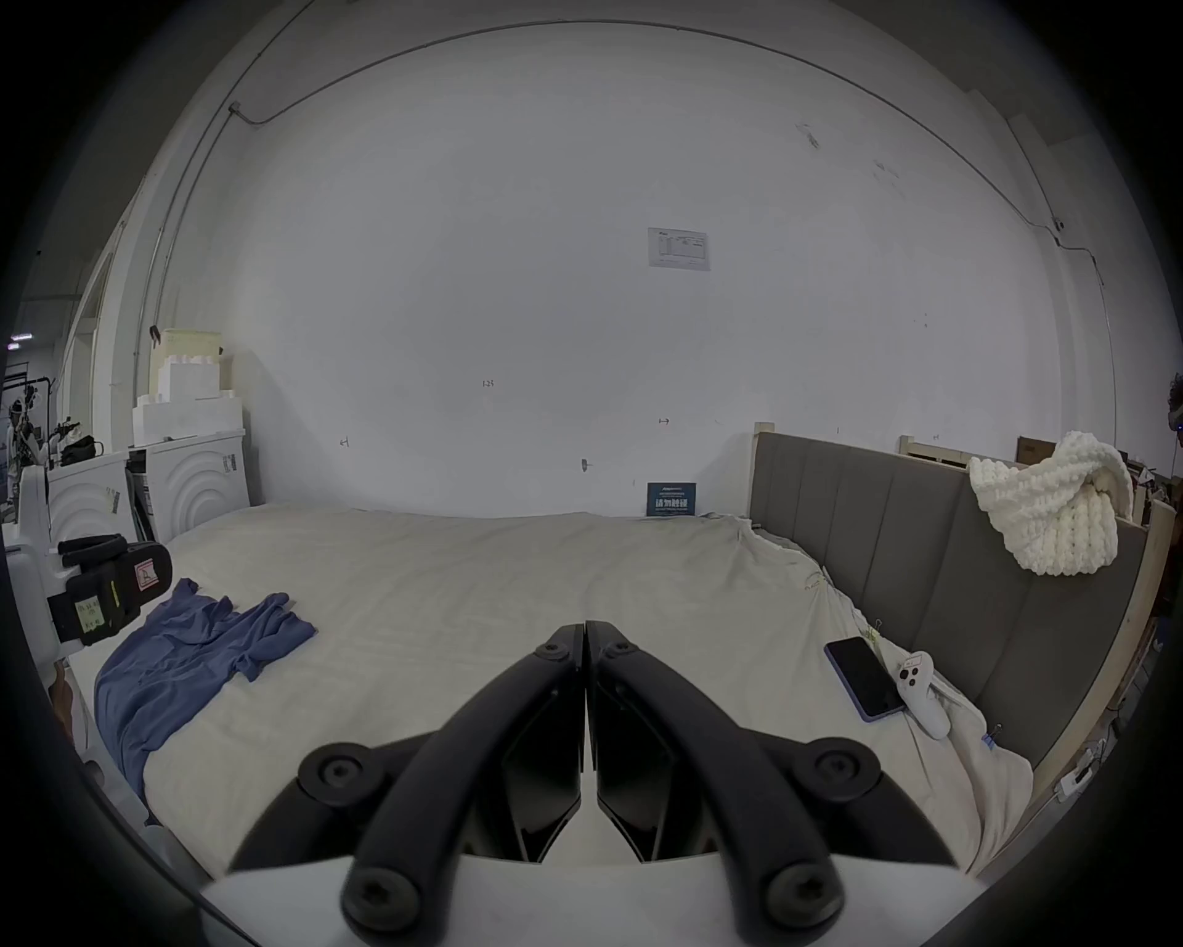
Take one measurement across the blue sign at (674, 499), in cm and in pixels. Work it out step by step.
Real span ≈ 17.1 cm
Endpoints: (647, 499), (694, 499)
Span in pixels = 694 − 647 = 47 px
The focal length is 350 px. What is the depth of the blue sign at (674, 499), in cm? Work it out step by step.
Depth = focal length × real span ÷ span in pixels = 350 × 17.1 ÷ 47 = 127.3 cm
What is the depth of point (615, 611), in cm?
59.8
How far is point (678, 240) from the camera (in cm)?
105.3
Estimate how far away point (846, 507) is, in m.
0.593
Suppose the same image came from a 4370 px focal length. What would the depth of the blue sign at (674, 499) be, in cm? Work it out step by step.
Depth = focal length × real span ÷ span in pixels = 4370 × 17.1 ÷ 47 = 1589.9 cm
